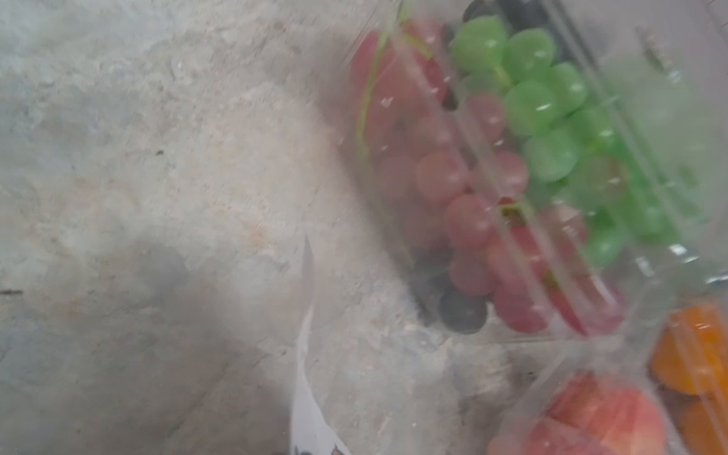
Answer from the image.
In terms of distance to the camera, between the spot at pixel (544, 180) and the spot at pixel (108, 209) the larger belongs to the spot at pixel (544, 180).
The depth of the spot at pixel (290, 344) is 13.4 centimeters.
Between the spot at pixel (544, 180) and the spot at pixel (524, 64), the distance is 4.1 centimeters.
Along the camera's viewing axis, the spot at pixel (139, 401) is 10.1 centimeters out.
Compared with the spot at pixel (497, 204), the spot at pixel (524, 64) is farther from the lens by 2.2 centimeters.
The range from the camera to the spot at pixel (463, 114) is 16.1 centimeters.
